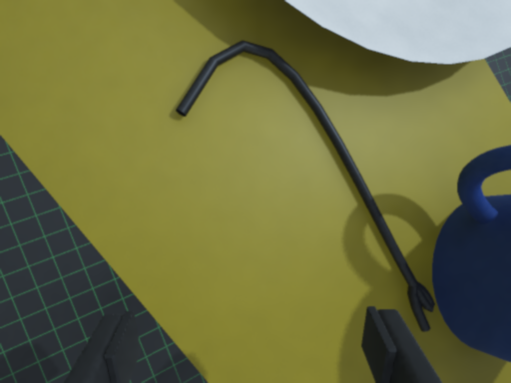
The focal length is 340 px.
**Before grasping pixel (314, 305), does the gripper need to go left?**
No

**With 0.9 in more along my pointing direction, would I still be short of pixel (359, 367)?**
Yes

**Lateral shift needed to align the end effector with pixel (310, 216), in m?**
Maybe 0.029 m right.

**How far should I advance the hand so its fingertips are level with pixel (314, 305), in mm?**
Roughly 50 mm ahead of the tips.

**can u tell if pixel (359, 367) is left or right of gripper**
Right, judging by the image.

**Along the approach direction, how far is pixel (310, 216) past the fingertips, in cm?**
6.8 cm.

